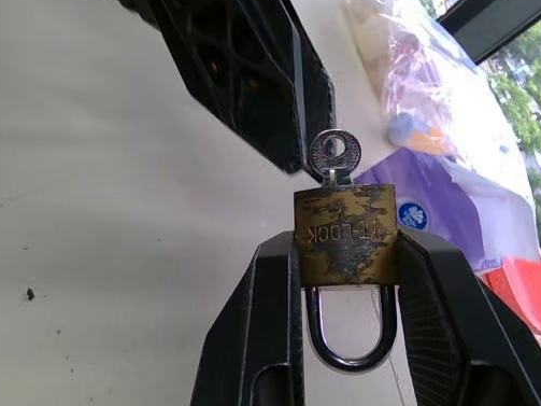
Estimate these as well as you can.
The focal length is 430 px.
The camera sees the padlock at pixel (343, 237) at a depth of nine centimetres.
The camera is separated from point (380, 101) by forty centimetres.
In the real scene, point (414, 264) and point (271, 246) are separated by three centimetres, point to point.
Of point (210, 371) and point (522, 287), the shallower in depth is point (210, 371).
Checking point (414, 264) against point (413, 84), the one with less depth is point (414, 264).
